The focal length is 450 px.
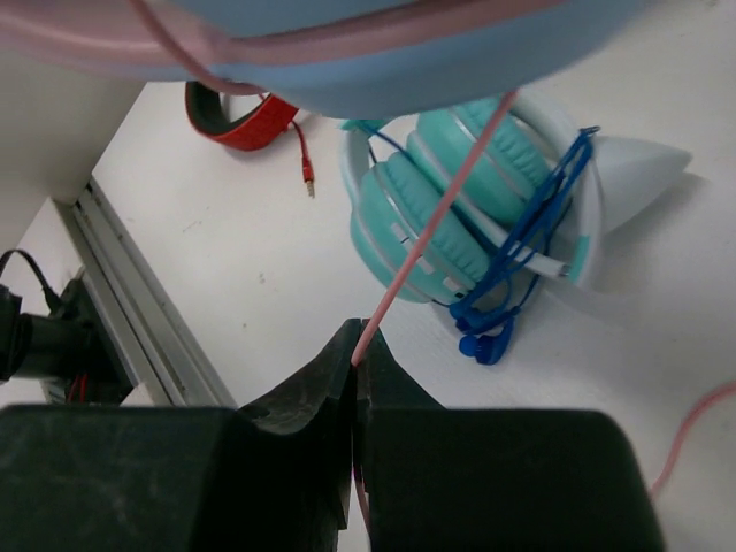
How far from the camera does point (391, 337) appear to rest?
28.9cm

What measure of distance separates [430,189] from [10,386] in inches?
23.87

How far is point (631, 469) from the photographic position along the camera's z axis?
0.104ft

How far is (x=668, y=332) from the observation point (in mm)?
210

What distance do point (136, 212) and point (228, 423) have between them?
54.8 cm

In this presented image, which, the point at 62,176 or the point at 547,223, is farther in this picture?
the point at 62,176

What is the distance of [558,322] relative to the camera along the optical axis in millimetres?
238

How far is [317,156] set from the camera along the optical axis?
37.2 centimetres

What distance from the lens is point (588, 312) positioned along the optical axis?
9.12 inches

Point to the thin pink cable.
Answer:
(437,217)

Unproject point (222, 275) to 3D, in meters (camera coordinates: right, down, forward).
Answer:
(-0.137, 0.002, 0.397)

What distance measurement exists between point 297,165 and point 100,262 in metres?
0.311

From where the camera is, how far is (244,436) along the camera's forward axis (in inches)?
1.41

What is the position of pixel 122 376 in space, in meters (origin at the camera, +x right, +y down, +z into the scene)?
(-0.242, 0.098, 0.423)

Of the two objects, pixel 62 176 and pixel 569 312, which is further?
pixel 62 176

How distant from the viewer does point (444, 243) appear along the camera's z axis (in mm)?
212

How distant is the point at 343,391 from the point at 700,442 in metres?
0.188

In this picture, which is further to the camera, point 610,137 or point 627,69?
point 627,69
